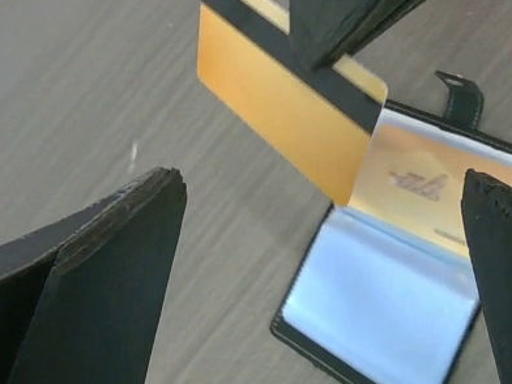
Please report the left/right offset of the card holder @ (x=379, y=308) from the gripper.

About 1.1 in to the right, I think.

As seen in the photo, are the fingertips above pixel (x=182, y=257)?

Yep.

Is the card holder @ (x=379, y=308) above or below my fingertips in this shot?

In the shot, the card holder @ (x=379, y=308) is below the fingertips.

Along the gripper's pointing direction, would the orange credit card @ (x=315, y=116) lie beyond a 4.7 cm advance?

Nope.

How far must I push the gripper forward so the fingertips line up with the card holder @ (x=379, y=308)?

Still 0.7 in.

